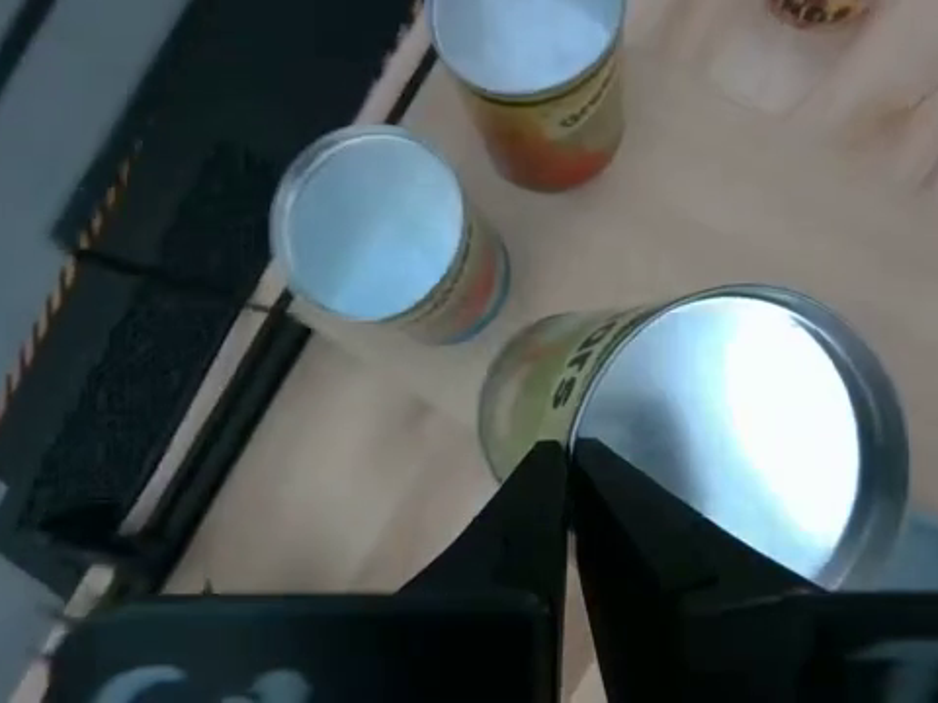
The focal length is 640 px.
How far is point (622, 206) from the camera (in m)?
0.297
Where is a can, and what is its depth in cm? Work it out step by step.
Location: (387, 247)
Edge pixels: (368, 323), (420, 141)
Apparent size = sqrt((420 - 368)**2 + (323 - 141)**2) = 189 px
Actual size ~ 6.4 cm
Depth = focal length * actual size / apparent size = 640 * 6.4 / 189 = 21.7 cm
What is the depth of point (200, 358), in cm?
36.3
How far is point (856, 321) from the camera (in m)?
0.276
